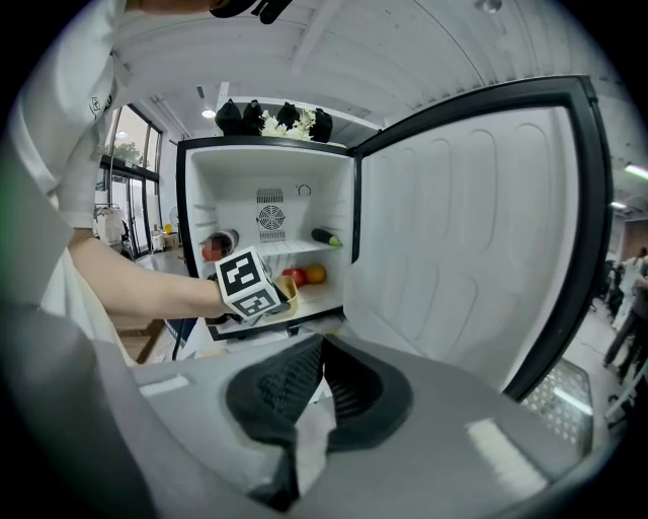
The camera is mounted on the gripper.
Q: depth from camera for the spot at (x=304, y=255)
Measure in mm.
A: 590 mm
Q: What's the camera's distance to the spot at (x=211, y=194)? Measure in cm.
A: 34.8 cm
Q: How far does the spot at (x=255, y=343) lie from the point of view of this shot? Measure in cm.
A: 36.1 cm
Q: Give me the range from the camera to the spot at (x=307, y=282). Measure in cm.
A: 56.3 cm
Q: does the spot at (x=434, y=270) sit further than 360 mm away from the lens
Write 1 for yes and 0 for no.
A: 0
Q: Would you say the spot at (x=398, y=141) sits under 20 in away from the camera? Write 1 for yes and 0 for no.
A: 1
